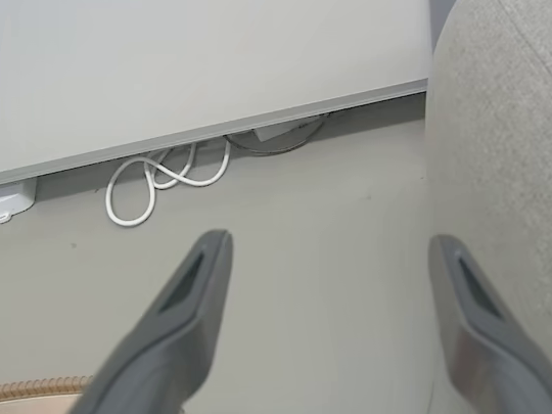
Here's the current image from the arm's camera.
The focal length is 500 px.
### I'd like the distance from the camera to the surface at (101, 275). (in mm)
684 mm

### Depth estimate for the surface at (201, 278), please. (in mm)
93 mm

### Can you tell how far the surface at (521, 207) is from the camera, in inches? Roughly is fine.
8 in

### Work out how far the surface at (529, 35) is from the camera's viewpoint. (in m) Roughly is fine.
0.23 m

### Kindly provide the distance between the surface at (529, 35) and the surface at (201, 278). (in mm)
218 mm

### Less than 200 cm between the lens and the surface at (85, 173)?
Yep

